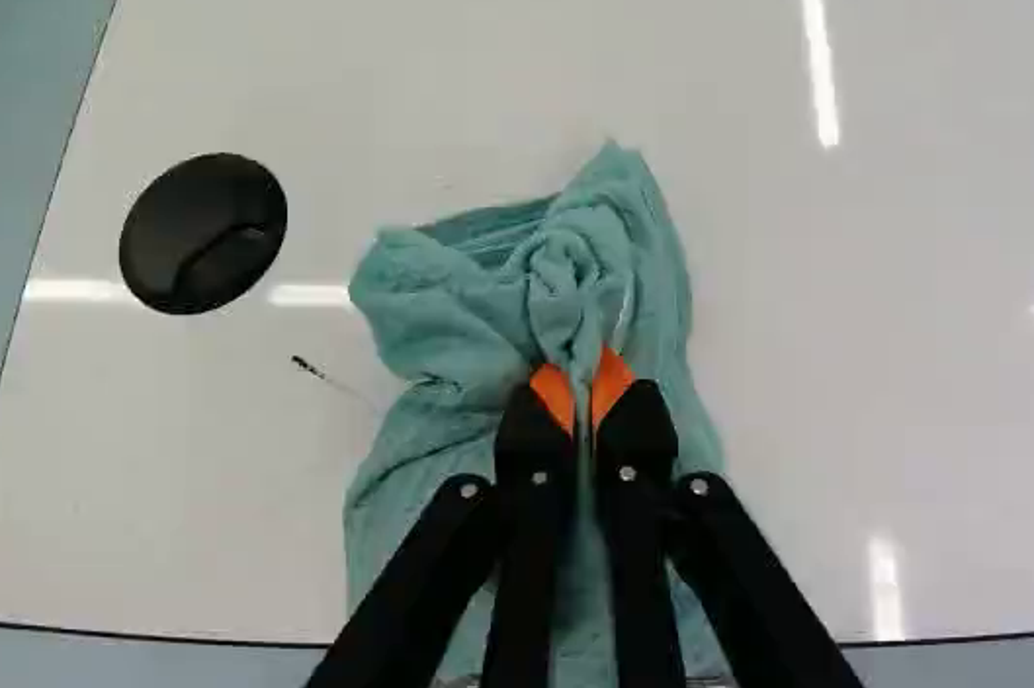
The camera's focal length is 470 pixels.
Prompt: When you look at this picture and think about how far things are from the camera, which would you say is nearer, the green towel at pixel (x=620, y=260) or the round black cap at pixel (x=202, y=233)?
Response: The green towel.

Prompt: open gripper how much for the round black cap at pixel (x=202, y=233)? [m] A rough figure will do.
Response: 0.09 m.

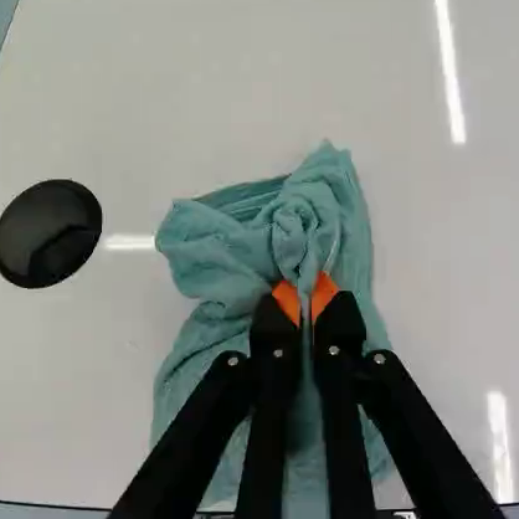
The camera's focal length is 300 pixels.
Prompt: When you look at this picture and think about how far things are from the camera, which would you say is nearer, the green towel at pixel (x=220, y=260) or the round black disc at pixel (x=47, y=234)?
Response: The green towel.

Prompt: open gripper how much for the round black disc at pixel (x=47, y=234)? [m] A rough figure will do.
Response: 0.09 m.

